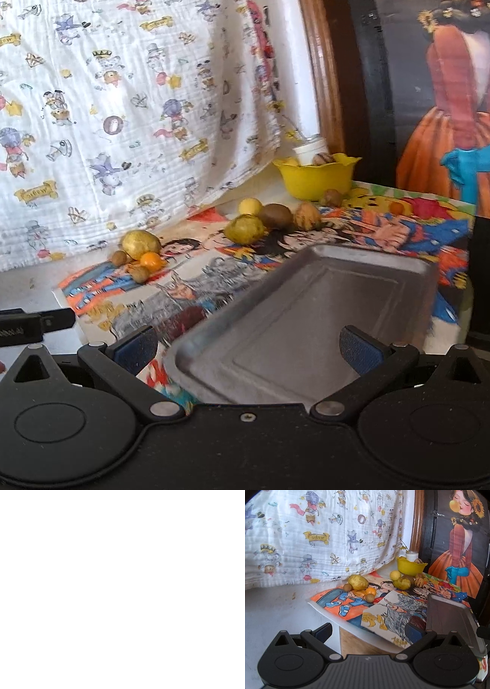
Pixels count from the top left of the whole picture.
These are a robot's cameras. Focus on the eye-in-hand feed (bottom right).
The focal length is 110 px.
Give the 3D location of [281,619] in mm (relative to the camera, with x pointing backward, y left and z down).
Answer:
(-227, 226, 61)

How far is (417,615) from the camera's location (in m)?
0.28

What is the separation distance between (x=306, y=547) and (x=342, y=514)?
0.443 ft

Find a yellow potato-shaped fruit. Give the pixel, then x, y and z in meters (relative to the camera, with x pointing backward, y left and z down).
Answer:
(358, 582), at (-0.365, 0.033, -0.045)

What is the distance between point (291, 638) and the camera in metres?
0.07

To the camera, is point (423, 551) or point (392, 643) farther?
point (423, 551)

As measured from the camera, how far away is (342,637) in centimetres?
48.3

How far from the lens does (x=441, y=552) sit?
812 mm

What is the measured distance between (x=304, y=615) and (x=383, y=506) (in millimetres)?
506

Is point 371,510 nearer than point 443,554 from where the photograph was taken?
Yes

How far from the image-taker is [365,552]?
0.38 meters

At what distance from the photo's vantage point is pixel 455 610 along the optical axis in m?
0.34

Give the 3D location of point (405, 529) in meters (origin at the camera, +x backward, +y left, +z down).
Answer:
(-0.721, -0.280, -0.508)

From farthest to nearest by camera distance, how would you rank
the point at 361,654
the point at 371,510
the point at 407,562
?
the point at 407,562
the point at 361,654
the point at 371,510

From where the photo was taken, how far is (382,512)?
370 millimetres

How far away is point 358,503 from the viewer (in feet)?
0.87

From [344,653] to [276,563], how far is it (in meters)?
0.52

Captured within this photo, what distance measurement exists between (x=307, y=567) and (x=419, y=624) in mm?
302

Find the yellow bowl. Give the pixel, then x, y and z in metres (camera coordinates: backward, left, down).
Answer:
(411, 567), at (-0.616, -0.247, -0.168)
